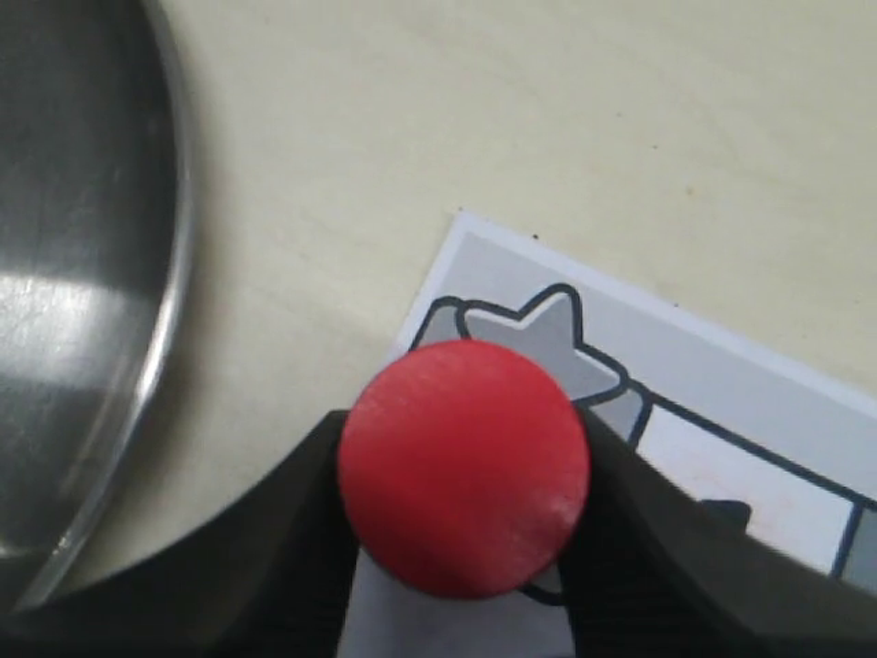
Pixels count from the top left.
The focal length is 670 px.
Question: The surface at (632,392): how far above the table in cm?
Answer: It's 0.0cm up.

